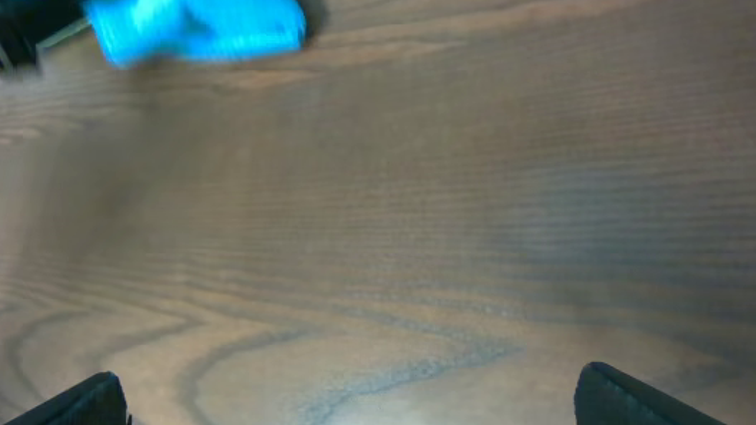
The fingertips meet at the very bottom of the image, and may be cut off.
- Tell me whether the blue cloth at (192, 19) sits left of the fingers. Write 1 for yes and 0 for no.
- 1
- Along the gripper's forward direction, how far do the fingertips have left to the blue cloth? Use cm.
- around 27.8 centimetres
